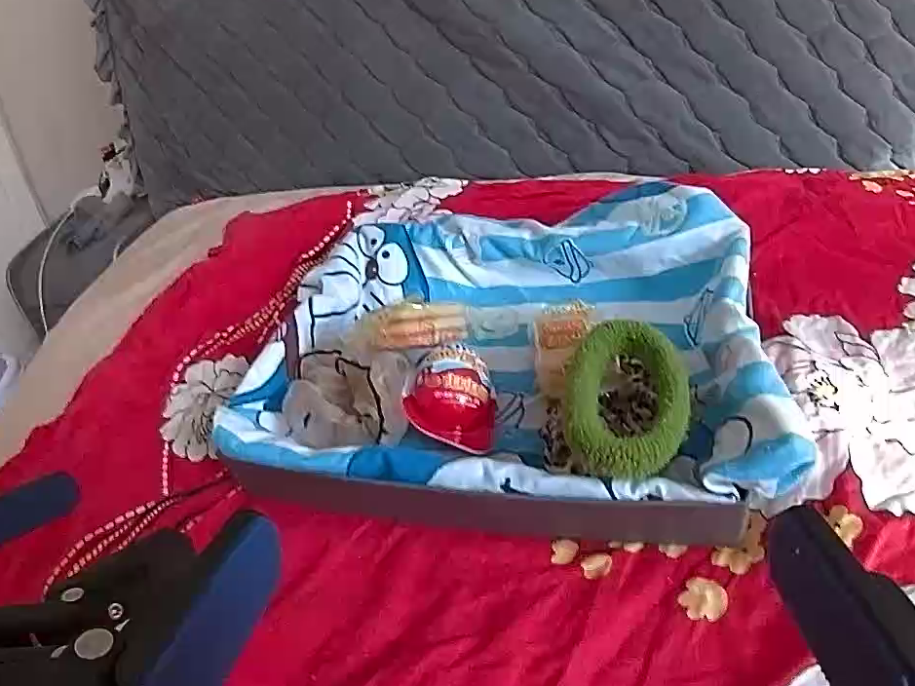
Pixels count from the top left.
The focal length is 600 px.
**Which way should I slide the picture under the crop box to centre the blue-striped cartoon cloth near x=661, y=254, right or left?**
left

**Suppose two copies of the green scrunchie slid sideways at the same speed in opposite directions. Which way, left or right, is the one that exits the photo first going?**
right

